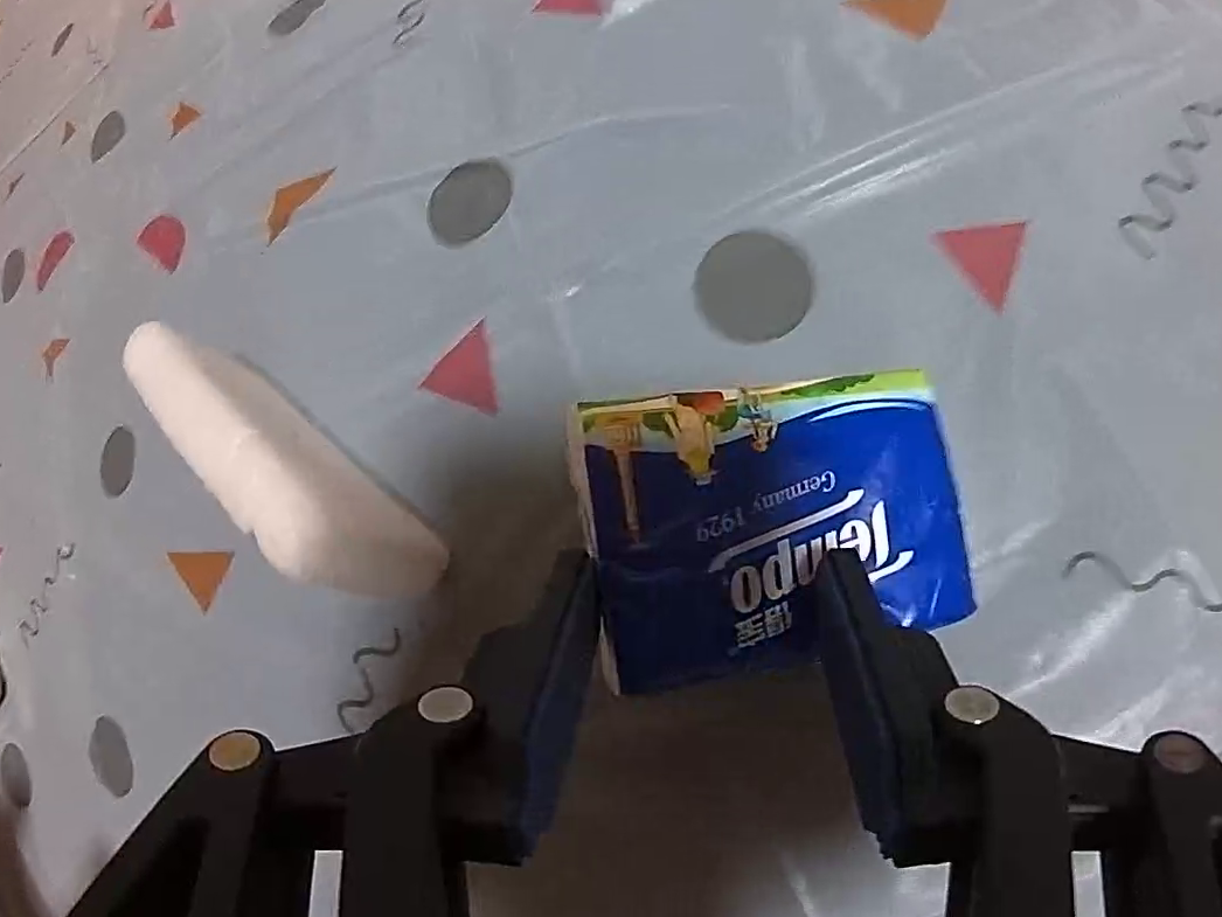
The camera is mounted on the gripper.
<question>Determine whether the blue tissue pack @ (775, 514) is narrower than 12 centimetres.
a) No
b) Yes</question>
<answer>b</answer>
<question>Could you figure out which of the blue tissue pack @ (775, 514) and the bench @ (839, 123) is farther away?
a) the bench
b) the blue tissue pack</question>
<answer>a</answer>
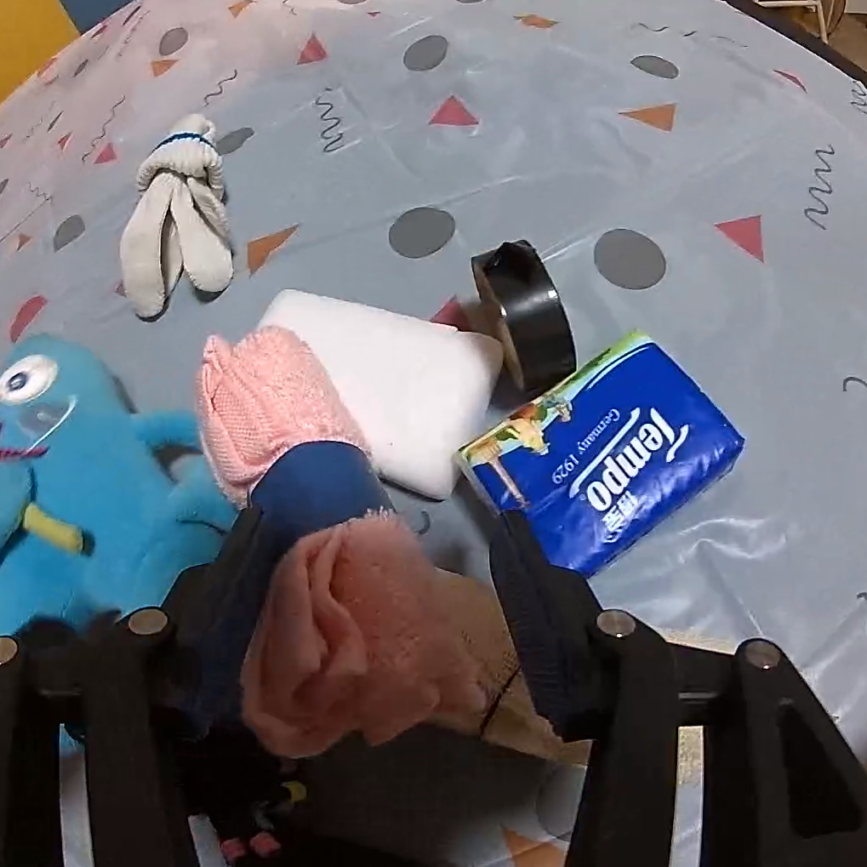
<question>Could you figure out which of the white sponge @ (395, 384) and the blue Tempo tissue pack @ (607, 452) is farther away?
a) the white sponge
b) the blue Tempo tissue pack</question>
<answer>a</answer>
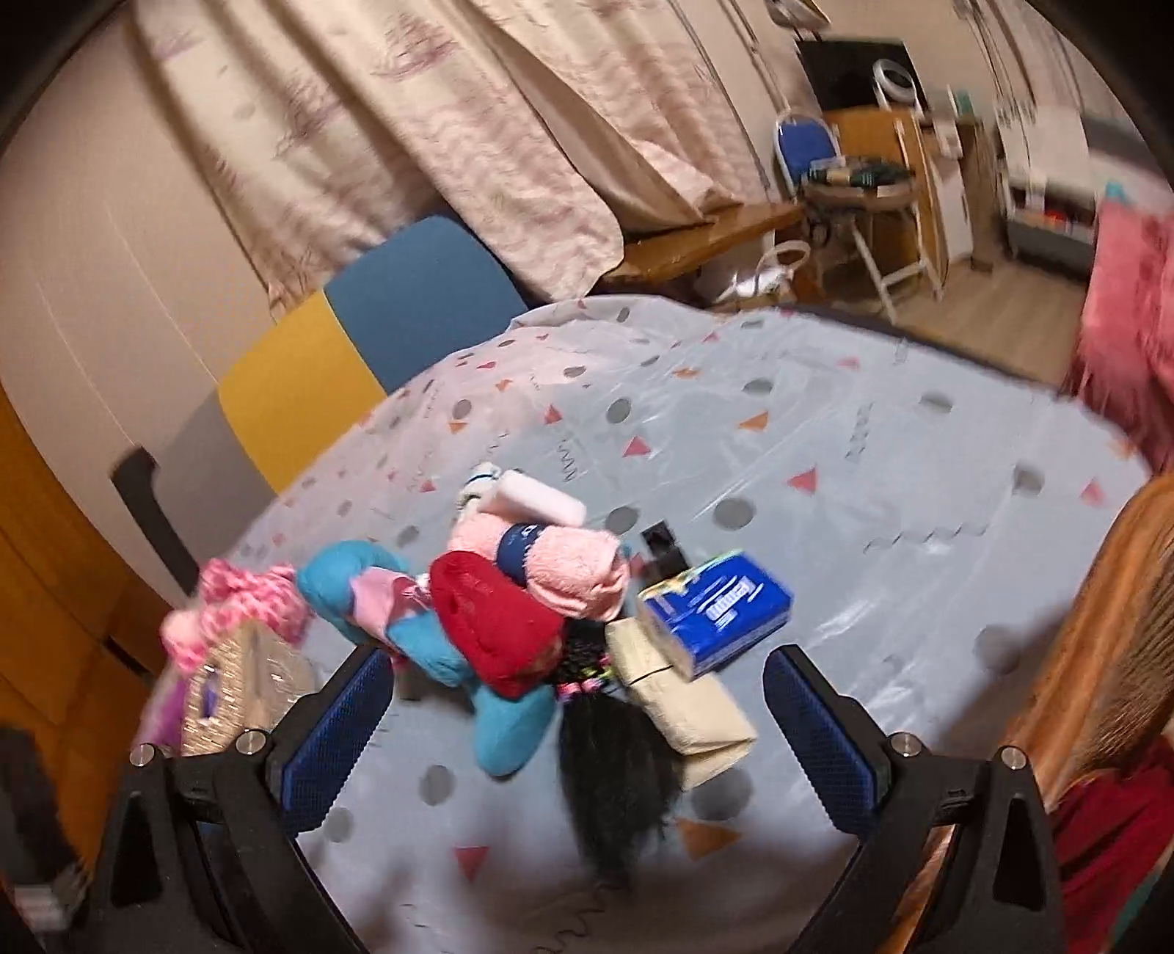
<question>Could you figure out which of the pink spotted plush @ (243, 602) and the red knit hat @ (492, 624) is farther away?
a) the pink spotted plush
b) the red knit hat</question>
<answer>a</answer>
